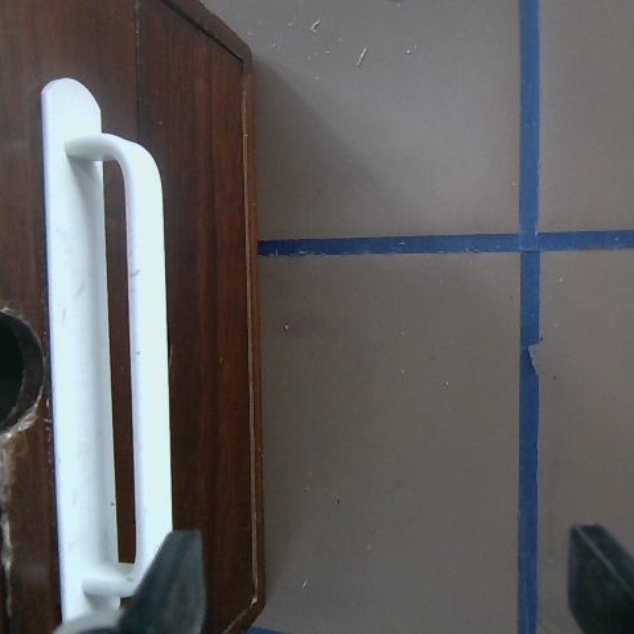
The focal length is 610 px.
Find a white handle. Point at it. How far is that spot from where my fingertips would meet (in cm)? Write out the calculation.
Where the fingertips would meet: at (381, 540), depth: about 16.0 cm
White handle: at (93, 575), depth: about 22.5 cm
Ahead = object depth - fingertip depth = 22.5 - 16.0 = 6.5 cm
Right of the fingertips: about -10.1 cm
Down from the fingertips: about 3.6 cm
Straight-line distance = sqrt(ahead^2 + right^2 + down^2) = sqrt(6.5^2 + (-10.1)^2 + 3.6^2) = 12.5 cm
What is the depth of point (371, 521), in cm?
35.9
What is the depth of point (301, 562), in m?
0.375
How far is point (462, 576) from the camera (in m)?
0.343
